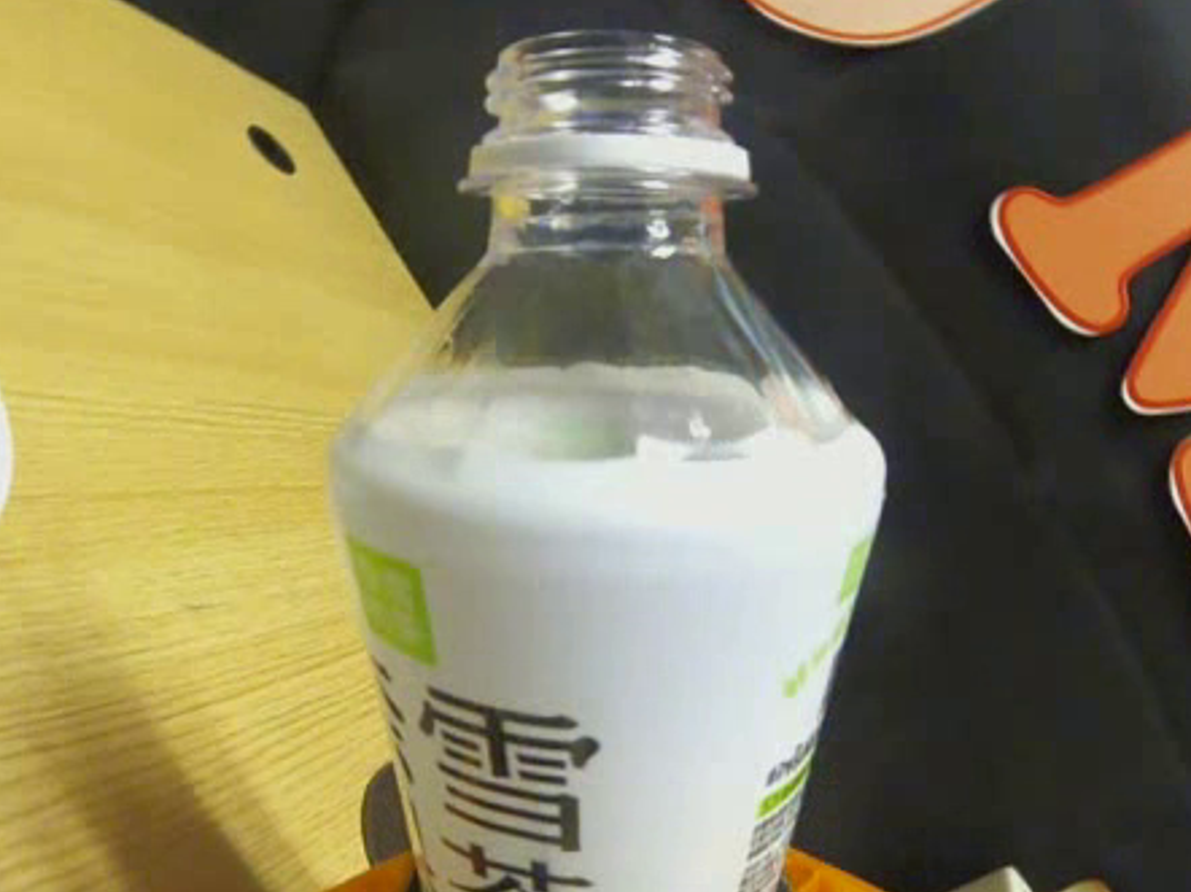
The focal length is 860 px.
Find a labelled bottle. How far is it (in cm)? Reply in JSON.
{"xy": [599, 470], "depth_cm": 7.2}
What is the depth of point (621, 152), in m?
0.078
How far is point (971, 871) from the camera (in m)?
0.480
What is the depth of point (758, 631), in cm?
7.6
